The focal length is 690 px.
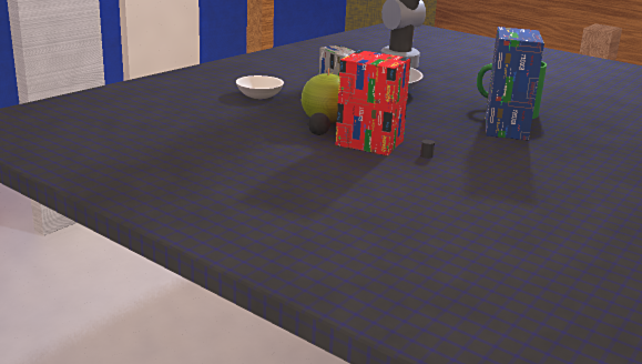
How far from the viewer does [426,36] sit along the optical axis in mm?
1713

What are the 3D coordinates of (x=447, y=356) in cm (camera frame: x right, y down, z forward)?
(10.2, 14.1, 56.2)

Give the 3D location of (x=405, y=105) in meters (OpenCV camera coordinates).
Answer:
(0.121, -0.109, 0.985)

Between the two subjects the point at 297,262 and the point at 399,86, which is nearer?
the point at 297,262

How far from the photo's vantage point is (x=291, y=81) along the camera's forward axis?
4.188 ft

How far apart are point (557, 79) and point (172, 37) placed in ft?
5.937

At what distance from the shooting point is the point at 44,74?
2348 mm

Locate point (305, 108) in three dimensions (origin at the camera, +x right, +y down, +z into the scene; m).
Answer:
(-0.023, -0.112, 1.050)

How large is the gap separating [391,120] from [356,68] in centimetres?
8.6

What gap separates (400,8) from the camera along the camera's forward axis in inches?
52.49

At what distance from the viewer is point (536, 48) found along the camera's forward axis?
0.984 metres

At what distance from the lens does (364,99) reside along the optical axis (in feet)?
3.086

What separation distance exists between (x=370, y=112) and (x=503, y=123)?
0.753 ft

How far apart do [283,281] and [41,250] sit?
79.62 inches

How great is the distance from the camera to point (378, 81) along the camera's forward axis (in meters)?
0.922

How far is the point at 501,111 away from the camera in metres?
1.031

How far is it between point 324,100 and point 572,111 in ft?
1.520

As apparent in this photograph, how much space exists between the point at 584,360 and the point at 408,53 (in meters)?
0.906

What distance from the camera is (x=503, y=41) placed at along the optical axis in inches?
38.98
